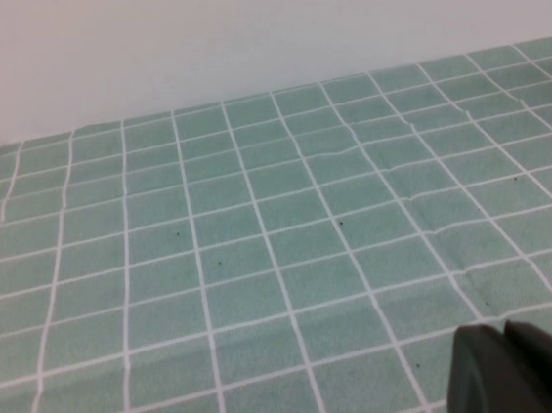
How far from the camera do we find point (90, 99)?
533mm

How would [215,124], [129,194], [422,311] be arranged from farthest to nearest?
[215,124] > [129,194] > [422,311]

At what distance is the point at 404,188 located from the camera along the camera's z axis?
422 millimetres

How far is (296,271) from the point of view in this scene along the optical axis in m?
0.36

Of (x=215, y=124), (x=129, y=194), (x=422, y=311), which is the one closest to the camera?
(x=422, y=311)

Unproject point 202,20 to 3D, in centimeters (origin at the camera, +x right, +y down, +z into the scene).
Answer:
(-6.2, -15.8, 50.9)

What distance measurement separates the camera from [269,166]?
0.47 meters

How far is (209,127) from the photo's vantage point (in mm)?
526

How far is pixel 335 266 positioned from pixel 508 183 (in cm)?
14.2

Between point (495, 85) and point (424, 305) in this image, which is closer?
point (424, 305)

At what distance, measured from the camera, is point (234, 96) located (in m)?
0.56

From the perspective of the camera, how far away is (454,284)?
0.34m

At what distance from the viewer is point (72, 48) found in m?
0.50

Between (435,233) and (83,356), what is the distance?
0.735 feet

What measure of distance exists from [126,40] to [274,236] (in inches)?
9.13

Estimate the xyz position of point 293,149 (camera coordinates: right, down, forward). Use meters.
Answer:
(0.014, -0.046, 0.482)

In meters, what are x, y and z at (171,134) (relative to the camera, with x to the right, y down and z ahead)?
(-0.092, -0.064, 0.524)

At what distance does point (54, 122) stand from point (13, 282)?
197mm

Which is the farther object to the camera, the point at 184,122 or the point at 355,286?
the point at 184,122

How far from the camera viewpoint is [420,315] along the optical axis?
1.069ft

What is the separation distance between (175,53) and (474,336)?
1.516 ft

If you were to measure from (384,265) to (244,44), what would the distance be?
0.26 m

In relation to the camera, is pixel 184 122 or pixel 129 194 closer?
pixel 129 194
